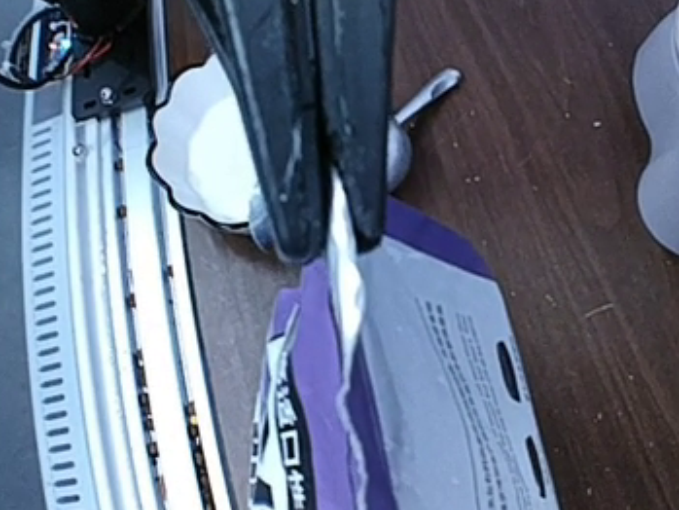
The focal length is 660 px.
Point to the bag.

(411, 427)

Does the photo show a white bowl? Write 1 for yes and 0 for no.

1

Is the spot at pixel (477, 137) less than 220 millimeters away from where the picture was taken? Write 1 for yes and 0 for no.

0

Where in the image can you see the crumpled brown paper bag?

crumpled brown paper bag not visible

